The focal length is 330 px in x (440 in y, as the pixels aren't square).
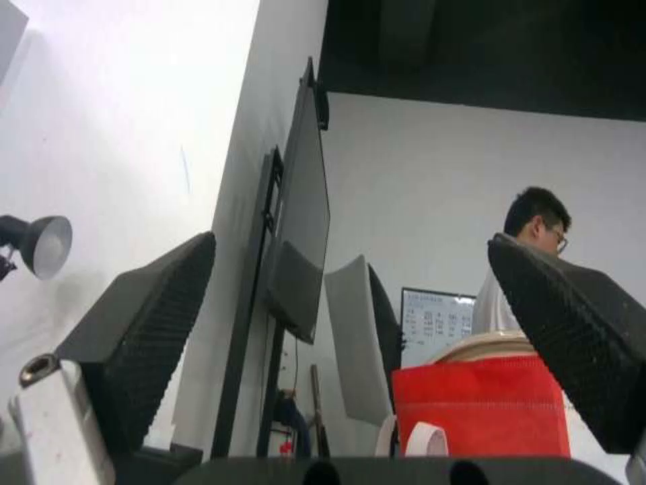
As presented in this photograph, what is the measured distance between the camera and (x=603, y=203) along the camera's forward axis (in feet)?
9.404

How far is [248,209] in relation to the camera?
1.209 metres

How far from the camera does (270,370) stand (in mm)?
1421

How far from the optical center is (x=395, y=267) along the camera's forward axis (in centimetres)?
294.1

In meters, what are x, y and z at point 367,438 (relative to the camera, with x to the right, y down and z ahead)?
(0.384, 1.246, 2.779)

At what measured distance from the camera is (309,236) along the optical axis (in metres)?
1.288

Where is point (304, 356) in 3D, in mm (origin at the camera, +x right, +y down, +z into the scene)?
(-164, 775, 2976)

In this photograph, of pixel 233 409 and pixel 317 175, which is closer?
pixel 233 409

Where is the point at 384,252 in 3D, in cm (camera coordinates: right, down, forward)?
(56.0, 6.7, 297.4)

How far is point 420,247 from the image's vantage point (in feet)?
9.683

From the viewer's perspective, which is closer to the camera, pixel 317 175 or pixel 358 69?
pixel 317 175

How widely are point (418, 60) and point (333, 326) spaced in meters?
1.928

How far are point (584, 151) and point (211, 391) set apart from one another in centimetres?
353.9

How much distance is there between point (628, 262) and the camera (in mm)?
2726

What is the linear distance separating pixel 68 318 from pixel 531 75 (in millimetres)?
3592

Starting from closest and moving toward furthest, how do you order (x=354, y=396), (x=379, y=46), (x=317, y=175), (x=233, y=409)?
(x=233, y=409) → (x=317, y=175) → (x=354, y=396) → (x=379, y=46)

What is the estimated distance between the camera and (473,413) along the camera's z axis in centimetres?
24.4

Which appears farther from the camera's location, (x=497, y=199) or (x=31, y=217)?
(x=497, y=199)

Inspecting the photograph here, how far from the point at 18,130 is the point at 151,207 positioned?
1.784 feet

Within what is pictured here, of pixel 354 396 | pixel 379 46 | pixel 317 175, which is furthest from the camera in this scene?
pixel 379 46

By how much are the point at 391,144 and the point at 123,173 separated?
2.587m

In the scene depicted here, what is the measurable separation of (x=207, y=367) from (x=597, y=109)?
3740 millimetres

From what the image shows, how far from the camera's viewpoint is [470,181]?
304.3cm
